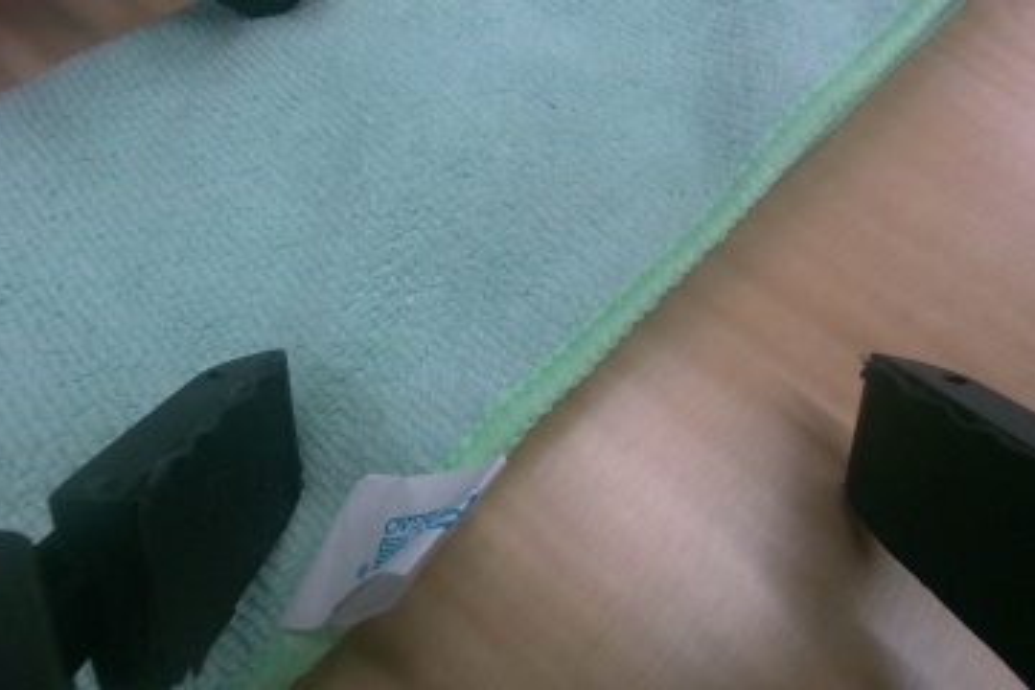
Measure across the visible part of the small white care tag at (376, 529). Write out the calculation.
True size ≈ 1.3 cm
Edge pixels: (346, 506), (421, 565)
Apparent size = sqrt((421 - 346)^2 + (565 - 506)^2) = 95 px
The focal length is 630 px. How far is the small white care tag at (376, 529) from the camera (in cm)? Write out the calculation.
Depth = focal length * true size / apparent size = 630 * 1.3 / 95 = 8.6 cm
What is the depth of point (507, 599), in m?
0.092
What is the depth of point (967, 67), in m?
0.135
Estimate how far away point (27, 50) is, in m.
0.142
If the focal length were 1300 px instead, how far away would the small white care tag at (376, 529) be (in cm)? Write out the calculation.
Depth = focal length * true size / apparent size = 1300 * 1.3 / 95 = 17.8 cm
